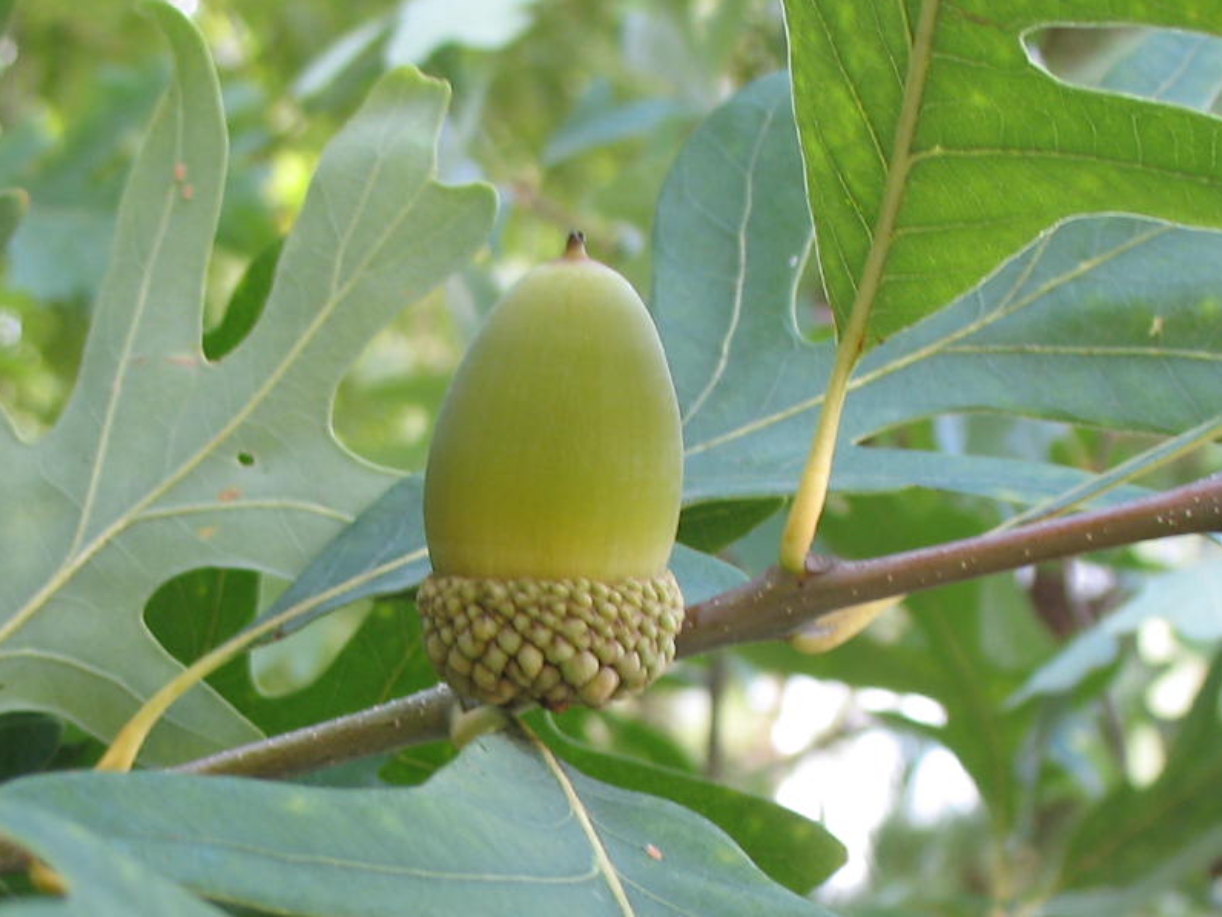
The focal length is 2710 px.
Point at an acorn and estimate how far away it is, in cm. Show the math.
Position in the image: (558, 498)
Edge pixels: (538, 707), (576, 234)
Apparent size = sqrt((576 - 538)^2 + (707 - 234)^2) = 475 px
Real size ≈ 2.7 cm
Distance = focal length * real size / apparent size = 2710 * 2.7 / 475 = 15.4 cm
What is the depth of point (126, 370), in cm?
18.4
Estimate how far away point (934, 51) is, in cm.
14.8
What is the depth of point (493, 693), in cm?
15.5
